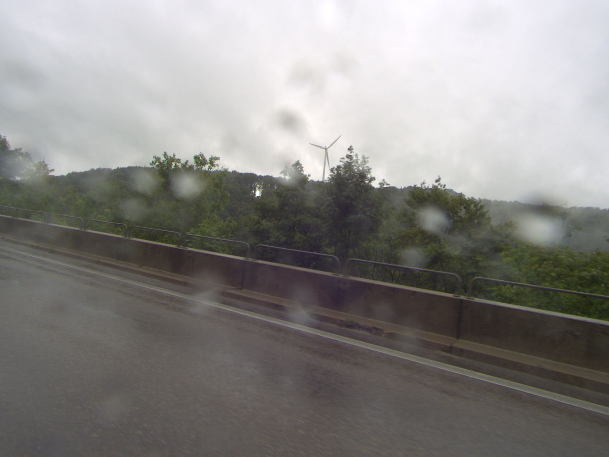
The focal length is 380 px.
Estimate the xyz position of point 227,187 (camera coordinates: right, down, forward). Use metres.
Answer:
(-5.87, -3.04, 28.73)

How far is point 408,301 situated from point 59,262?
940 centimetres

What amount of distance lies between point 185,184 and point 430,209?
11574 millimetres

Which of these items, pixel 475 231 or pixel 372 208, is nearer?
pixel 372 208

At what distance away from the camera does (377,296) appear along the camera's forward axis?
7.46 metres

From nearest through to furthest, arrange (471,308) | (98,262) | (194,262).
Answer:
(471,308)
(194,262)
(98,262)

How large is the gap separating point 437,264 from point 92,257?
12.1 metres

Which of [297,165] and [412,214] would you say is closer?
[297,165]

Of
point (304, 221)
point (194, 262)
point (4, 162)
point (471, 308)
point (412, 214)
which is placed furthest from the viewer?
point (4, 162)

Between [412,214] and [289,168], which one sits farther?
[412,214]

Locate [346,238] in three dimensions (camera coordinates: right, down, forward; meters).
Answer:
(1.59, 0.35, 14.08)

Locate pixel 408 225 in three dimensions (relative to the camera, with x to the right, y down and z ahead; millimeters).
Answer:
(5059, -141, 18303)

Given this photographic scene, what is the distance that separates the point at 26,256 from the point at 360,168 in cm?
1110

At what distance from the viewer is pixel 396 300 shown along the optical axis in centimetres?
725

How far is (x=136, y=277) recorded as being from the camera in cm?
967

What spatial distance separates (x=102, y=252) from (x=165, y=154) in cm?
892

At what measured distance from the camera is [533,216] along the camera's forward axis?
18.9 metres

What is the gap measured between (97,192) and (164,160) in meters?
7.43

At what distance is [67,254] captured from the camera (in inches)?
472

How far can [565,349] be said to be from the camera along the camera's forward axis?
231 inches

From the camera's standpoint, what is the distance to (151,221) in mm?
22051

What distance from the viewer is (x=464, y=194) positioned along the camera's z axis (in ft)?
52.6

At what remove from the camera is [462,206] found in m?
15.1
